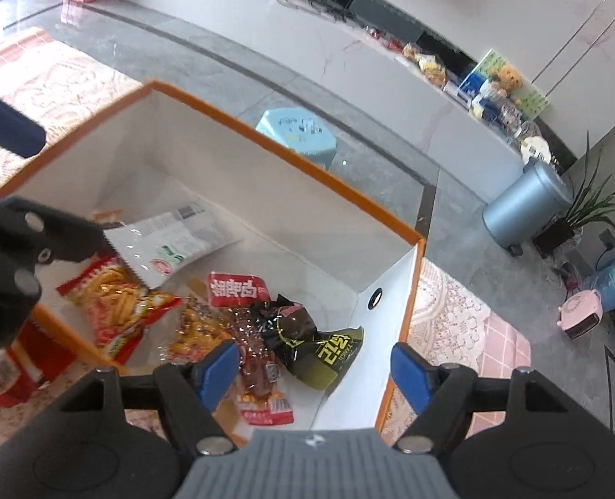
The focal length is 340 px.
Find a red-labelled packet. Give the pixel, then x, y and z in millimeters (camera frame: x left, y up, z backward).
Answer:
[238, 288], at (58, -33, -283)

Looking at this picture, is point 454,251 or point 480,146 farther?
point 480,146

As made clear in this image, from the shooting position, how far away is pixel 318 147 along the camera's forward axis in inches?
36.51

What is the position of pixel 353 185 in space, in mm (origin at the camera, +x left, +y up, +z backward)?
(-155, 221, -1150)

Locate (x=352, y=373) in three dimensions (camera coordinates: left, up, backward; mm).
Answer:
(-37, -102, -265)

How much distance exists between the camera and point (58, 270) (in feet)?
0.792

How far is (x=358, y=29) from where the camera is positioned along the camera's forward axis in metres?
1.317

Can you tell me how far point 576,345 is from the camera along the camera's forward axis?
50.43 inches

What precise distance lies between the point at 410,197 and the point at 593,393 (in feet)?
4.658

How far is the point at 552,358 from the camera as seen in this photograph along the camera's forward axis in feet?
3.712

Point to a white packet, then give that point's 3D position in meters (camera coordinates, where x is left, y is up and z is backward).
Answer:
(170, 243), at (0.116, 0.006, -0.273)

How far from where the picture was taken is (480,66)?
128.4 cm

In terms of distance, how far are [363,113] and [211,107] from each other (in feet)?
4.375

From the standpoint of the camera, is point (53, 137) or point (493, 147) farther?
point (493, 147)

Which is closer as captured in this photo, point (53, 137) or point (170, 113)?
point (170, 113)

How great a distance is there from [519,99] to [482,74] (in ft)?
0.724

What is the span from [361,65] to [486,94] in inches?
22.82

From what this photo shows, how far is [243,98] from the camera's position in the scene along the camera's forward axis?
1.188m

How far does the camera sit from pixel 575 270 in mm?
1672
